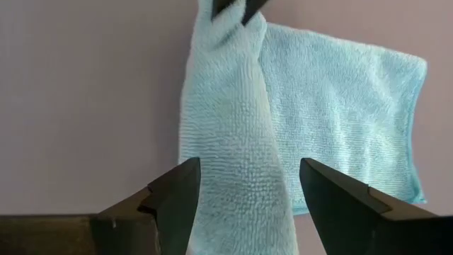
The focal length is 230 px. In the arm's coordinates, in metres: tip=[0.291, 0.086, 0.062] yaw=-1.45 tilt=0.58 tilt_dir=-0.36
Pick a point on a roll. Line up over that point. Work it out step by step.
Roll: pixel (233, 142)
Where the gripper would land: (239, 166)
Offset right in the picture ≈ -0.003 m
Offset up in the picture ≈ 0.014 m
Picture right, in the arm's axes = (cos(yaw), sin(yaw)) = (cos(-1.45), sin(-1.45)) = (0.121, -0.993)
Picture up, in the arm's axes = (-sin(yaw), cos(yaw)) = (0.993, 0.121)
Move = offset right × picture right + offset up × picture up = -0.003 × (0.121, -0.993) + 0.014 × (0.993, 0.121) = (0.014, 0.005) m
Target = tip + move = (0.291, 0.086) + (0.014, 0.005) = (0.305, 0.091) m
Length of the move = √(0.014² + 0.005²) = 0.015 m
Lined up to begin with (within 0.02 m)? 0.015 < 0.02, so yes
